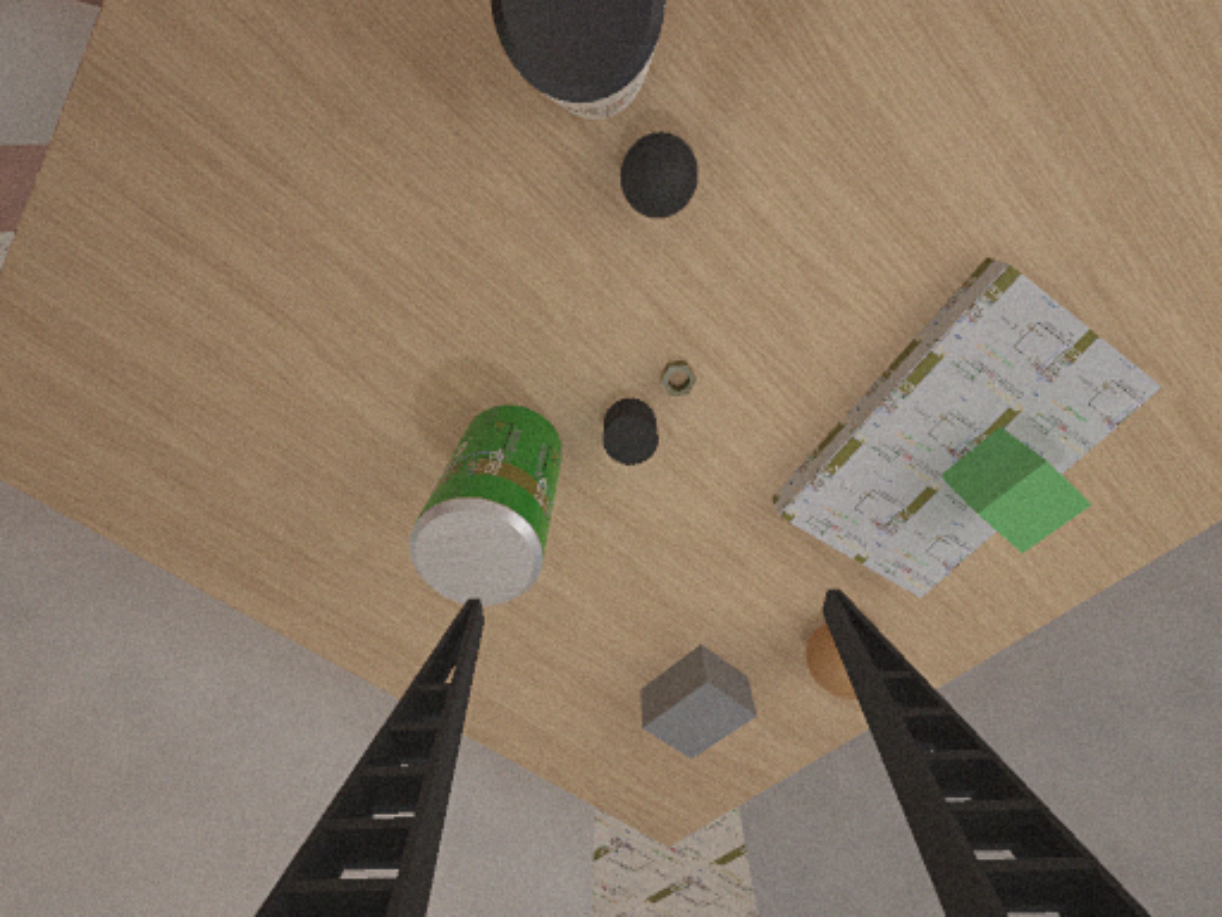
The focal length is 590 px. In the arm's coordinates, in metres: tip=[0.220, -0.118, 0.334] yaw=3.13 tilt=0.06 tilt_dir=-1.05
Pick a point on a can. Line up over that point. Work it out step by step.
Can: pixel (490, 509)
Spot straight below the gripper: (633, 321)
Offset right in the picture ≈ -0.069 m
Offset up in the picture ≈ -0.056 m
Picture right, in the arm's axes = (cos(yaw), sin(yaw)) = (cos(3.13), sin(3.13)) = (-1.000, 0.012)
Picture up, in the arm's axes = (-sin(yaw), cos(yaw)) = (-0.012, -1.000)
Move = offset right * picture right + offset up * picture up = -0.069 * (-1.000, 0.012) + (-0.056) * (-0.012, -1.000) = (0.070, 0.055) m
Goal = tip + move = (0.220, -0.118) + (0.070, 0.055) = (0.290, -0.063) m
Distance to move = sqrt(0.070^2 + 0.055^2) = 0.089 m
Lined up before moving (within 0.02 m)? 0.089 >= 0.02, so no
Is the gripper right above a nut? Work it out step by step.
Nut: pixel (679, 388)
Spot straight below the gripper: (633, 321)
Offset right in the picture ≈ 0.028 m
Offset up in the picture ≈ -0.042 m
Picture right, in the arm's axes = (cos(yaw), sin(yaw)) = (cos(3.13), sin(3.13)) = (-1.000, 0.012)
Picture up, in the arm's axes = (-sin(yaw), cos(yaw)) = (-0.012, -1.000)
Move = offset right * picture right + offset up * picture up = 0.028 * (-1.000, 0.012) + (-0.042) * (-0.012, -1.000) = (-0.027, 0.042) m
Goal = tip + move = (0.220, -0.118) + (-0.027, 0.042) = (0.193, -0.076) m
Distance to move = sqrt((-0.027)^2 + 0.042^2) = 0.050 m
Lined up (within 0.02 m)? 0.050 >= 0.02, so no
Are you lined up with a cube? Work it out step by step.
Cube: pixel (1015, 490)
Spot straight below the gripper: (633, 321)
Offset right in the picture ≈ 0.212 m
Offset up in the picture ≈ -0.082 m
Picture right, in the arm's axes = (cos(yaw), sin(yaw)) = (cos(3.13), sin(3.13)) = (-1.000, 0.012)
Picture up, in the arm's axes = (-sin(yaw), cos(yaw)) = (-0.012, -1.000)
Move = offset right * picture right + offset up * picture up = 0.212 * (-1.000, 0.012) + (-0.082) * (-0.012, -1.000) = (-0.211, 0.085) m
Goal = tip + move = (0.220, -0.118) + (-0.211, 0.085) = (0.009, -0.033) m
Distance to move = sqrt((-0.211)^2 + 0.085^2) = 0.227 m
Lined up (within 0.02 m)? 0.227 >= 0.02, so no
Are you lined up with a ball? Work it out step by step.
Ball: pixel (659, 175)
Spot straight below the gripper: (633, 321)
Offset right in the picture ≈ 0.013 m
Offset up in the picture ≈ 0.080 m
Picture right, in the arm's axes = (cos(yaw), sin(yaw)) = (cos(3.13), sin(3.13)) = (-1.000, 0.012)
Picture up, in the arm's axes = (-sin(yaw), cos(yaw)) = (-0.012, -1.000)
Move = offset right * picture right + offset up * picture up = 0.013 * (-1.000, 0.012) + 0.080 * (-0.012, -1.000) = (-0.014, -0.080) m
Goal = tip + move = (0.220, -0.118) + (-0.014, -0.080) = (0.206, -0.198) m
Distance to move = sqrt((-0.014)^2 + (-0.080)^2) = 0.081 m
Lined up (within 0.02 m)? 0.081 >= 0.02, so no
